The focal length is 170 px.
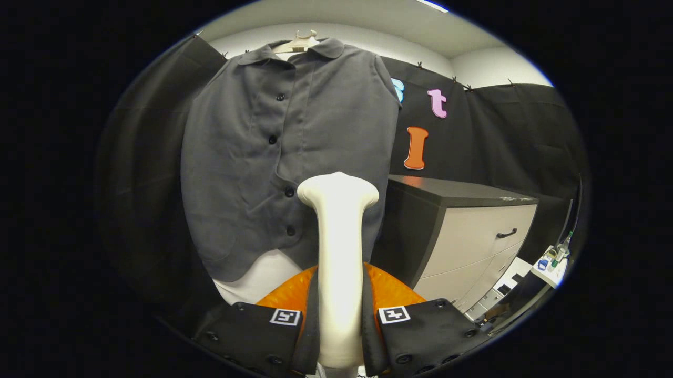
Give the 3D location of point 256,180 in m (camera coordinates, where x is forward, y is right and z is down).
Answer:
(0.275, -0.148, -0.031)

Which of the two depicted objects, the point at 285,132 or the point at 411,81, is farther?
the point at 411,81

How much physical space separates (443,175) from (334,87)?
3.658 ft

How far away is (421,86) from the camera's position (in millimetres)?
935

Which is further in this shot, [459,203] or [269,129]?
[269,129]

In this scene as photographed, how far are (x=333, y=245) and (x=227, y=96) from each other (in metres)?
0.38

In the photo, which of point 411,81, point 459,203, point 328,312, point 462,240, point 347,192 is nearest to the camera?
point 328,312

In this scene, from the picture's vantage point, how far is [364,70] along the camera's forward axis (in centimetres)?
28.1

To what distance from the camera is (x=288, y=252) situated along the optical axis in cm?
30.6

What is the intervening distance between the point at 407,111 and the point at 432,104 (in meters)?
0.26

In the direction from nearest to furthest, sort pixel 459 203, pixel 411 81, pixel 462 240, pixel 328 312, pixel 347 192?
pixel 328 312, pixel 347 192, pixel 459 203, pixel 462 240, pixel 411 81

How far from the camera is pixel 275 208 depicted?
11.11 inches

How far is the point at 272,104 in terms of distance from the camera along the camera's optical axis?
258mm

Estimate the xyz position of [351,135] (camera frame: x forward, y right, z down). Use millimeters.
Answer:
(287, 18, -123)

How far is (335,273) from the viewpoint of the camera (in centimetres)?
10.7

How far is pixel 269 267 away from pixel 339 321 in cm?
28.7

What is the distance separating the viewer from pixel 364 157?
0.951ft

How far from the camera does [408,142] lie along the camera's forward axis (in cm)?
101.1

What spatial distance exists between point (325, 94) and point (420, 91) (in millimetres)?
1123

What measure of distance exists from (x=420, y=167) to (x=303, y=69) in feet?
3.33

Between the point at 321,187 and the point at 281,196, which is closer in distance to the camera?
the point at 321,187

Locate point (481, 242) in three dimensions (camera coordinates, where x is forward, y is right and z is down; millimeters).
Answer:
(280, 317, 123)

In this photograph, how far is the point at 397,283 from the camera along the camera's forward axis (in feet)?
0.32
